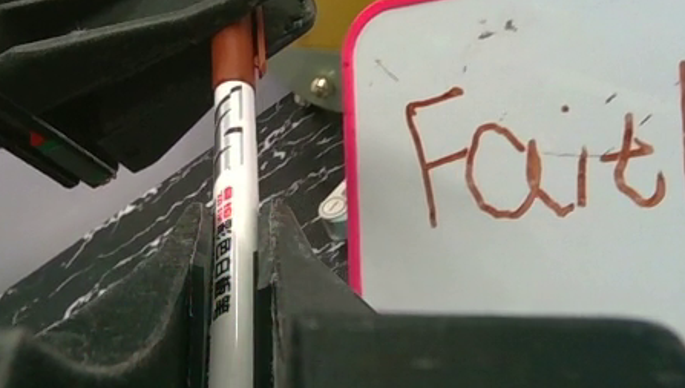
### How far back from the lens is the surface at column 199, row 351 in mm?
101 mm

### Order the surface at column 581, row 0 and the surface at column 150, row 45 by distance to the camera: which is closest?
the surface at column 150, row 45

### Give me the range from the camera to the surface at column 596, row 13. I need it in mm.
248 mm

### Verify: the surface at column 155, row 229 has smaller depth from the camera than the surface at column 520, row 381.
no

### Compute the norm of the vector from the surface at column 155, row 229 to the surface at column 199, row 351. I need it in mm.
583 mm

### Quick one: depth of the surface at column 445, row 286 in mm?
281 mm

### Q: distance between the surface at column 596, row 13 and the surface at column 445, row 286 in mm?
120 mm

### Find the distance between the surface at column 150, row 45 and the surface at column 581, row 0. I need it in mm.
164 mm

